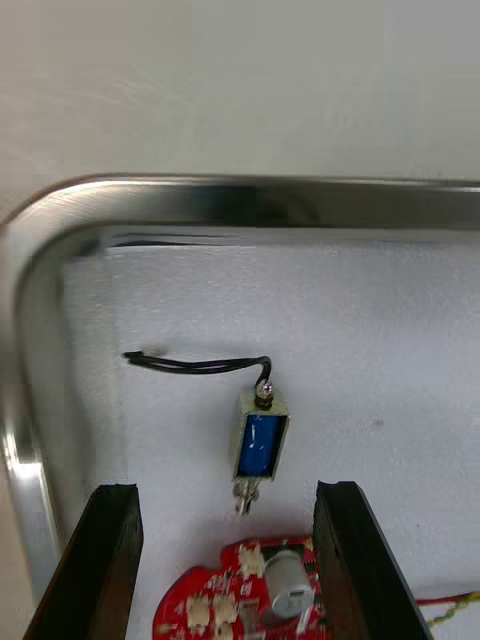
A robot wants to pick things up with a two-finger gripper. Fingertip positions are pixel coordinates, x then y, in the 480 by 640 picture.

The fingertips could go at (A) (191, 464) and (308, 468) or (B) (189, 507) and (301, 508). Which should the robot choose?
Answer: A

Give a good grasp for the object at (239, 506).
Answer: [[201, 434], [303, 444]]

